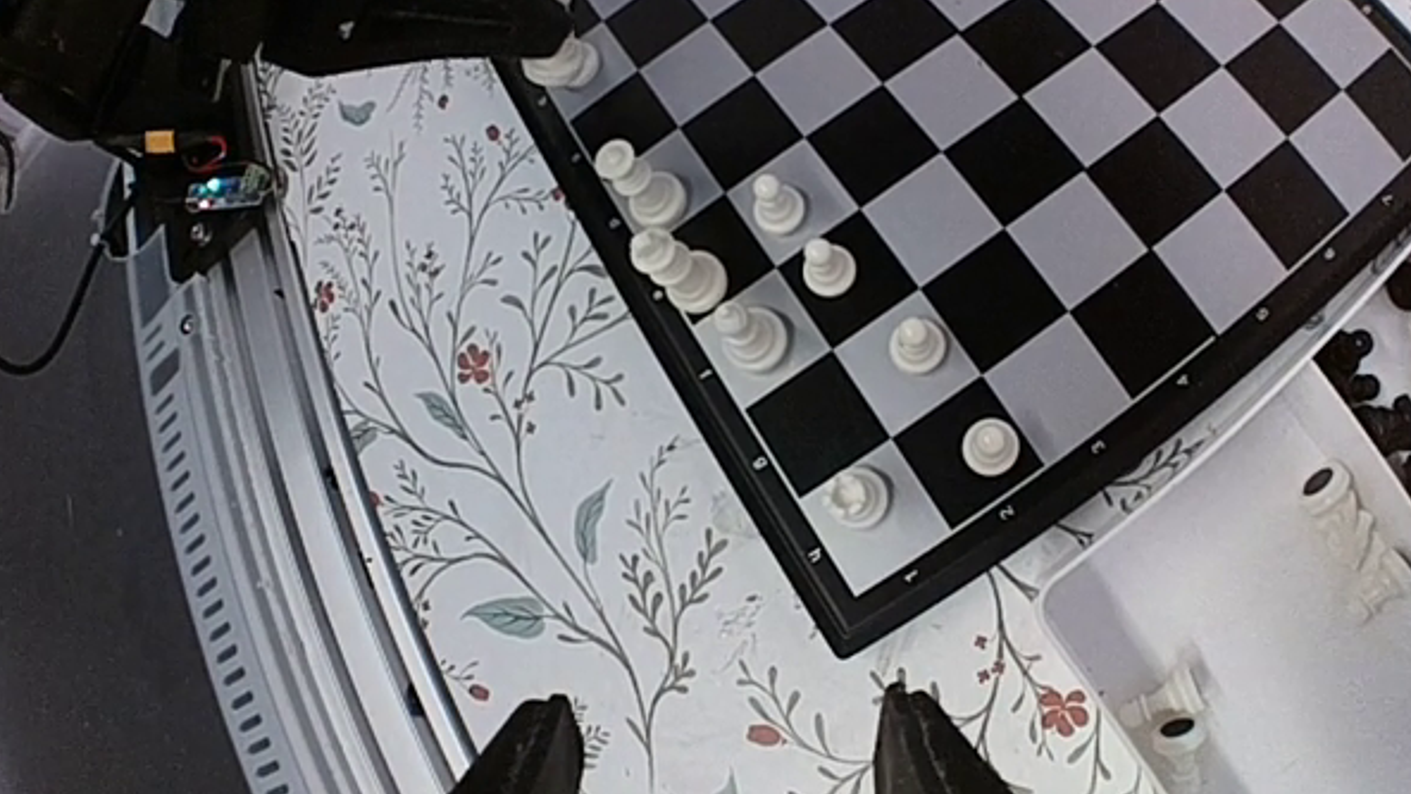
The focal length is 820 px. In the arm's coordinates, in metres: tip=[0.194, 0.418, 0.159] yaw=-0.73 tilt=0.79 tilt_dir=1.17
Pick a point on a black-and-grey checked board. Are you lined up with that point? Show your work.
Black-and-grey checked board: pixel (1102, 129)
Spot straight below the gripper: (867, 633)
Gap right in the image ≈ 0.085 m
Gap up in the image ≈ 0.142 m
Image right, in the arm's axes = (cos(yaw), sin(yaw)) = (cos(-0.73), sin(-0.73)) = (0.745, -0.667)
Image up, in the arm's axes = (-sin(yaw), cos(yaw)) = (0.667, 0.745)
Move = gap right * image right + gap up * image up = 0.085 * (0.745, -0.667) + 0.142 * (0.667, 0.745) = (0.158, 0.049) m
Target = tip + move = (0.194, 0.418) + (0.158, 0.049) = (0.352, 0.467) m
Length of the move = sqrt(0.158^2 + 0.049^2) = 0.165 m
Lined up (within 0.02 m)? 0.165 >= 0.02, so no
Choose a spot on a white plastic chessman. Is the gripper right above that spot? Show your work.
White plastic chessman: pixel (656, 196)
Spot straight below the gripper: (867, 633)
Gap right in the image ≈ -0.057 m
Gap up in the image ≈ 0.136 m
Image right, in the arm's axes = (cos(yaw), sin(yaw)) = (cos(-0.73), sin(-0.73)) = (0.745, -0.667)
Image up, in the arm's axes = (-sin(yaw), cos(yaw)) = (0.667, 0.745)
Move = gap right * image right + gap up * image up = -0.057 * (0.745, -0.667) + 0.136 * (0.667, 0.745) = (0.048, 0.139) m
Target = tip + move = (0.194, 0.418) + (0.048, 0.139) = (0.242, 0.557) m
Length of the move = sqrt(0.048^2 + 0.139^2) = 0.147 m
Lined up (within 0.02 m)? 0.147 >= 0.02, so no
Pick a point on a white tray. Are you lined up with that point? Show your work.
White tray: pixel (1340, 721)
Spot straight below the gripper: (867, 633)
Gap right in the image ≈ 0.145 m
Gap up in the image ≈ -0.046 m
Image right, in the arm's axes = (cos(yaw), sin(yaw)) = (cos(-0.73), sin(-0.73)) = (0.745, -0.667)
Image up, in the arm's axes = (-sin(yaw), cos(yaw)) = (0.667, 0.745)
Move = gap right * image right + gap up * image up = 0.145 * (0.745, -0.667) + (-0.046) * (0.667, 0.745) = (0.077, -0.131) m
Target = tip + move = (0.194, 0.418) + (0.077, -0.131) = (0.271, 0.287) m
Length of the move = sqrt(0.077^2 + (-0.131)^2) = 0.152 m
Lined up (within 0.02 m)? 0.152 >= 0.02, so no
